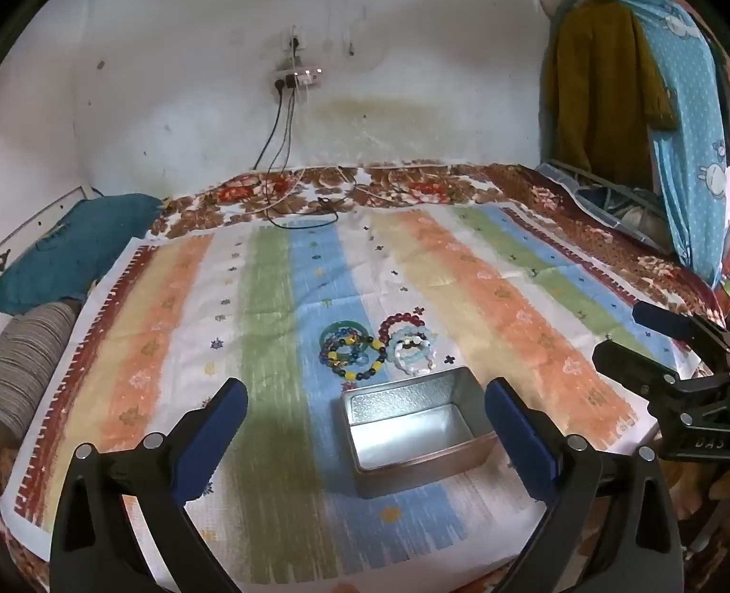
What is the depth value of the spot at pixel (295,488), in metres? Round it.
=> about 0.24 m
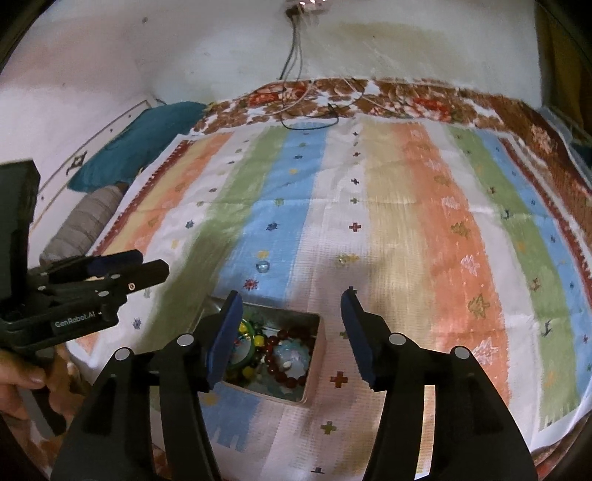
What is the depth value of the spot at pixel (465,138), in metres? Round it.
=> about 0.49 m
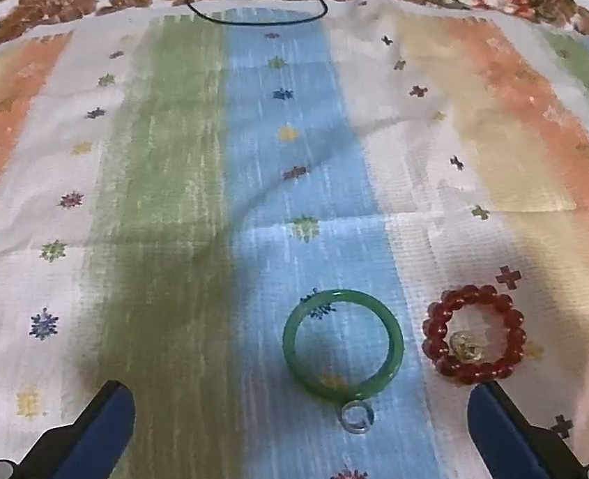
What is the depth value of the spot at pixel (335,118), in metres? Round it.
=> about 0.39 m
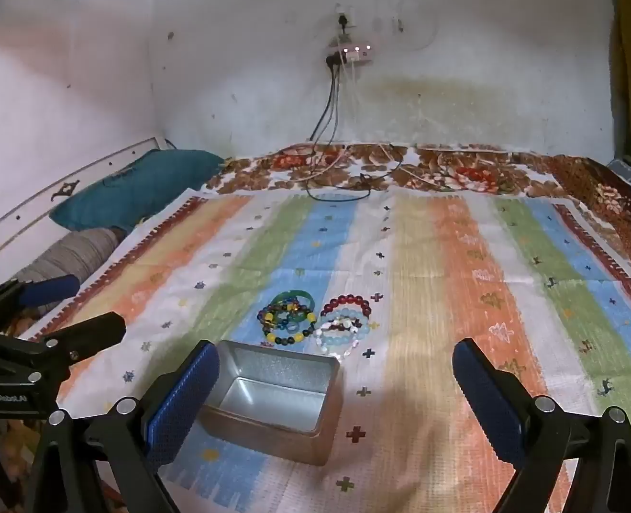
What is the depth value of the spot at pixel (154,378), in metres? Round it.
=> about 0.34 m
